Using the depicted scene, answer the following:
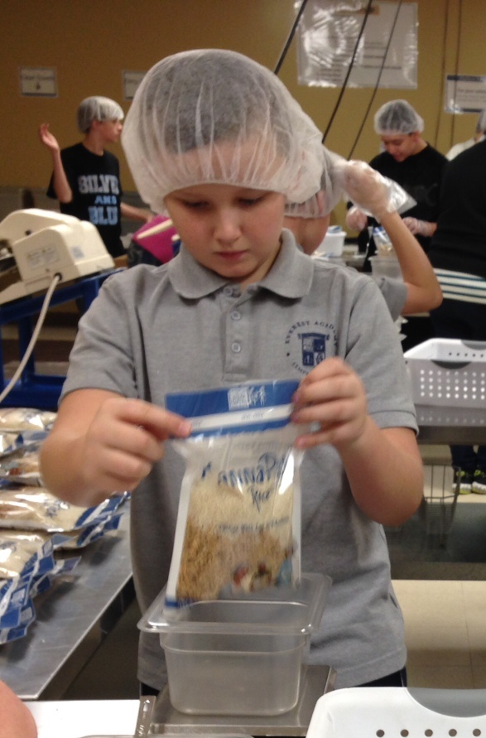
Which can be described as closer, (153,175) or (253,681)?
(253,681)

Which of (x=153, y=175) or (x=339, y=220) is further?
(x=339, y=220)

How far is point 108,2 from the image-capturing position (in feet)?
18.9

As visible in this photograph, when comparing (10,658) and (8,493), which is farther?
(8,493)

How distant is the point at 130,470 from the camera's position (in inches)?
23.9

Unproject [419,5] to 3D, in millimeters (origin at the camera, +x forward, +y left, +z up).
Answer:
(5621, -1274, 2626)

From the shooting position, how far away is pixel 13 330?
598 centimetres

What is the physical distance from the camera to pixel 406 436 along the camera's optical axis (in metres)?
0.78

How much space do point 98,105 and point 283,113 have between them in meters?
3.54

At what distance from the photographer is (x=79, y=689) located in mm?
1254

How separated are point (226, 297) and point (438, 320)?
7.51ft

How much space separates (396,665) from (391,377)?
299 millimetres

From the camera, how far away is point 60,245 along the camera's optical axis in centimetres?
204

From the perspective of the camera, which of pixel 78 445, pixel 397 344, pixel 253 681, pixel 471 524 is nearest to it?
pixel 253 681

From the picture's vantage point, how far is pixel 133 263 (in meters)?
2.27

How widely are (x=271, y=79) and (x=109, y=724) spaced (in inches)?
25.6

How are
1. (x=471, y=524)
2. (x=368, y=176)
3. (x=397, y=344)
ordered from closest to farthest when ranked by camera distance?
1. (x=397, y=344)
2. (x=368, y=176)
3. (x=471, y=524)

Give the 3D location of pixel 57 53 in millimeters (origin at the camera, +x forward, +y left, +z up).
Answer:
(5895, 1405, 2390)

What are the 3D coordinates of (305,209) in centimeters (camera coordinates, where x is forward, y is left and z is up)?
(149, -12, 31)

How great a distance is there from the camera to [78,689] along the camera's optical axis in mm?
1239

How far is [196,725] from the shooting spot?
554mm

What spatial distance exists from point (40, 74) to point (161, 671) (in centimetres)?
592

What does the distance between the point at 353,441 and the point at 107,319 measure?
1.09ft
